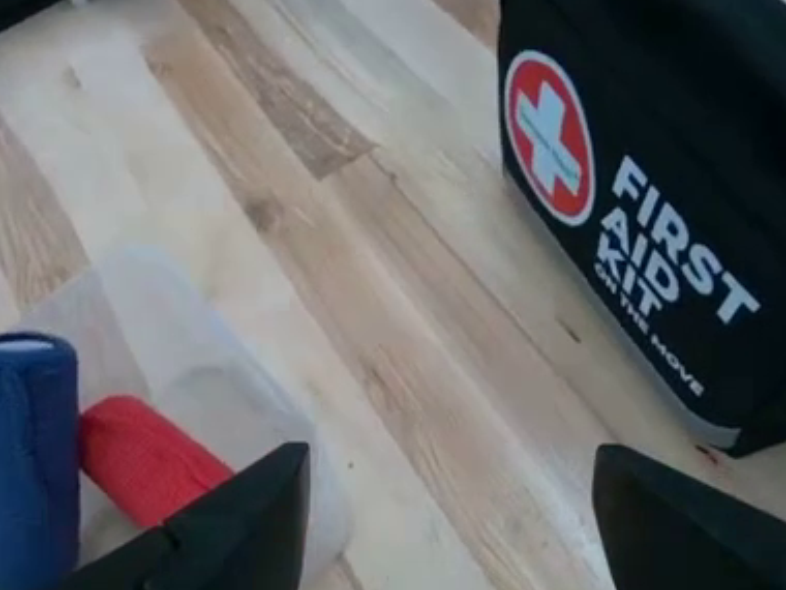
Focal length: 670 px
Q1. Which way, left or right in the camera's view, would the blue roll at x=13, y=369 move if kicked on the side turned away from the red roll at x=147, y=464?
(A) left
(B) right
A1. B

Q2. To bring the blue roll at x=13, y=369 horizontally closer to the red roll at x=147, y=464, is moving it leftward in the image the wrong way?
(A) yes
(B) no
A2. A

Q3. Reading the picture as a north-up map, is the blue roll at x=13, y=369 further north than the red roll at x=147, y=464?
(A) no
(B) yes
A3. B

